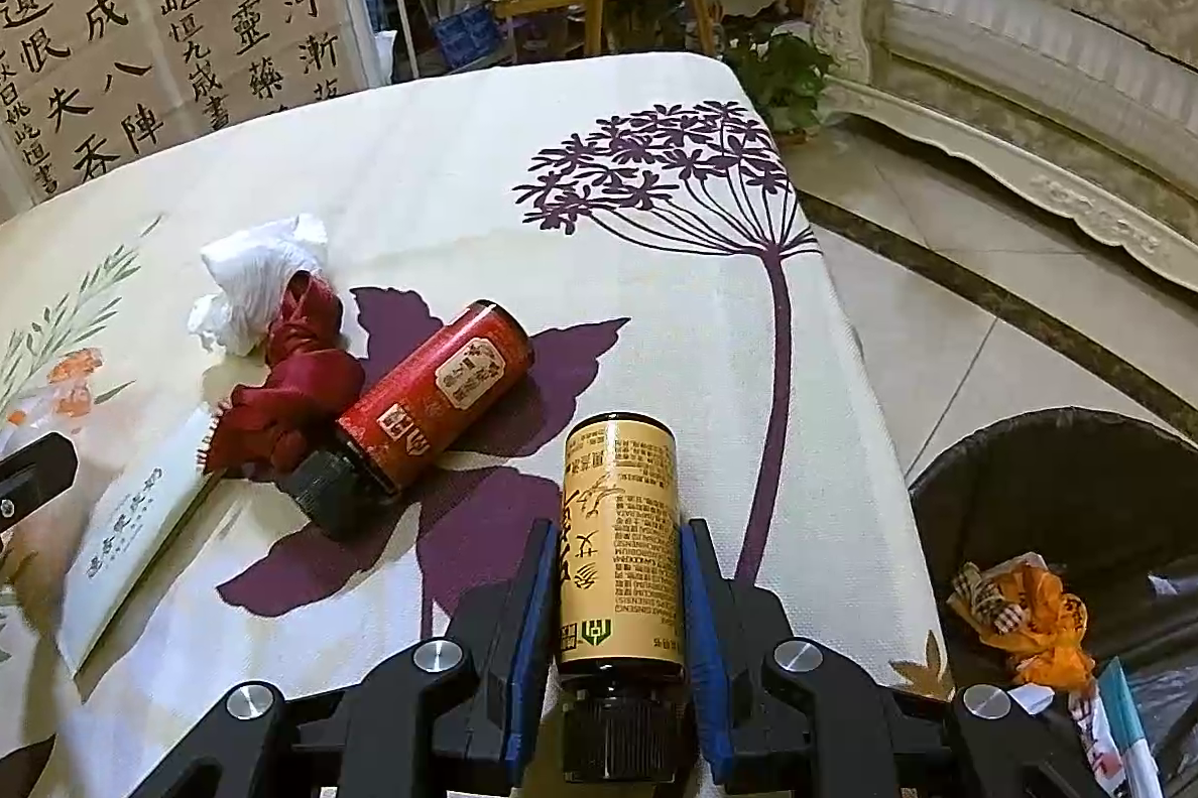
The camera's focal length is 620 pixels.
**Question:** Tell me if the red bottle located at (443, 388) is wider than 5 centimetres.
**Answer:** No

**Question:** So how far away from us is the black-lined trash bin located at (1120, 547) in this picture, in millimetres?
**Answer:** Approx. 246 millimetres

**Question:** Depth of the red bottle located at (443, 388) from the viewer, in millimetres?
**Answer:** Approx. 145 millimetres

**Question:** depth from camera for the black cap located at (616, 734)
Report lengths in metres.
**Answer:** Approx. 0.089 metres

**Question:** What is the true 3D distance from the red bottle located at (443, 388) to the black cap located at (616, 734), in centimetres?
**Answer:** Approx. 9.0 centimetres

